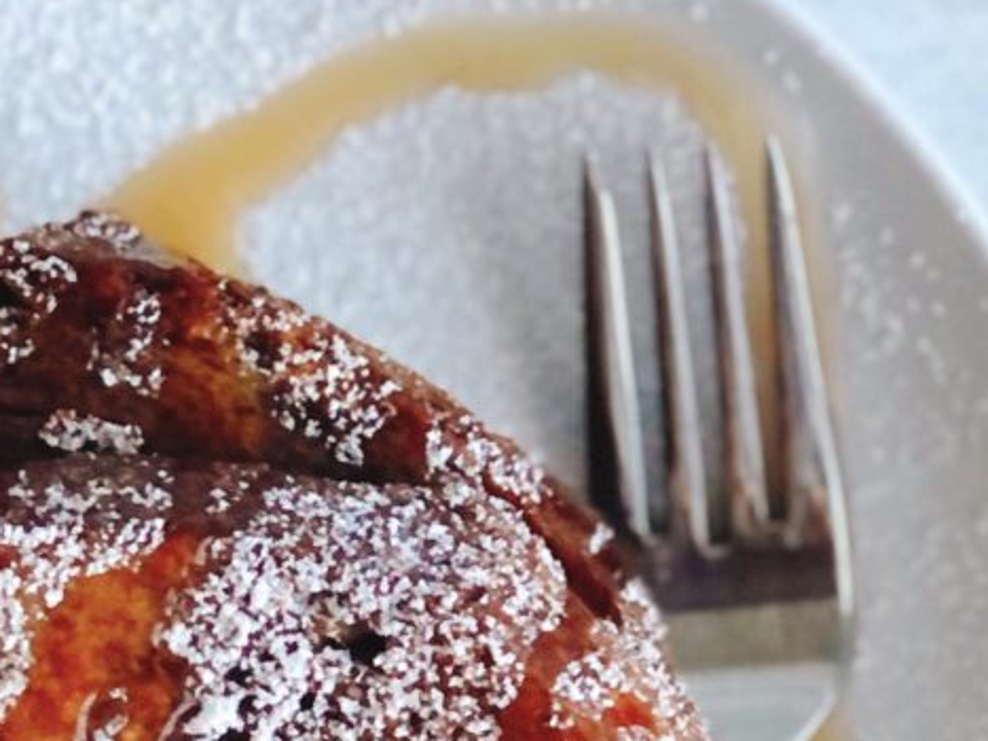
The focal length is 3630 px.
In real life, the fork tine at (802, 386) is about 5 centimeters long.
The estimated depth of the fork tine at (802, 386) from the camera is 36 centimeters.
